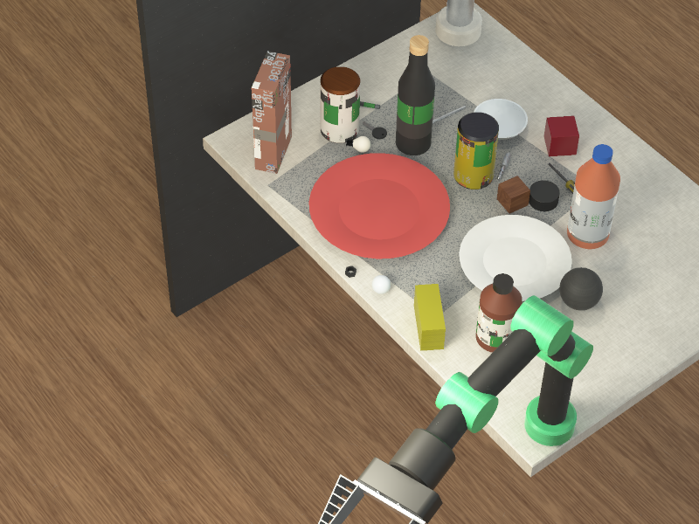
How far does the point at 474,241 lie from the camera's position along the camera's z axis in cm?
269.3

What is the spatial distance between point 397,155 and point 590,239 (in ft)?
1.197

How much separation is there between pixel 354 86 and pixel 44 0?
4.836 ft

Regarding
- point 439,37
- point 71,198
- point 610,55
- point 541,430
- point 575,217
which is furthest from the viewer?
point 610,55

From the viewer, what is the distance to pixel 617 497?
3140mm

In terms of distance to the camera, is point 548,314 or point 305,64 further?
point 305,64

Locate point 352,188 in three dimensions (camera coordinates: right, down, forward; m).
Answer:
(0.005, -0.121, 2.773)

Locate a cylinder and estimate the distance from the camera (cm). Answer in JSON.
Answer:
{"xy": [543, 196], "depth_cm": 274.3}

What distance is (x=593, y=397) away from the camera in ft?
8.258

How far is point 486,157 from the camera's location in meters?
2.720

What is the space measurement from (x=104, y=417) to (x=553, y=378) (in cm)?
116.8

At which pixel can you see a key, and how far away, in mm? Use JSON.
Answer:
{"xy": [377, 131], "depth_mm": 2857}

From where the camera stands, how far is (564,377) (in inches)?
92.60

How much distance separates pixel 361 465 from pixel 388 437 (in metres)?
0.080

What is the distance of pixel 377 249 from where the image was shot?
2681 mm

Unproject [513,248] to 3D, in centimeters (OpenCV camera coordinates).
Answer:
(26.1, -2.2, 269.5)

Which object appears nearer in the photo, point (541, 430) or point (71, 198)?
point (541, 430)

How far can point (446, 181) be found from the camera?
9.158 ft

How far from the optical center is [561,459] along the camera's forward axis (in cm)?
319.1
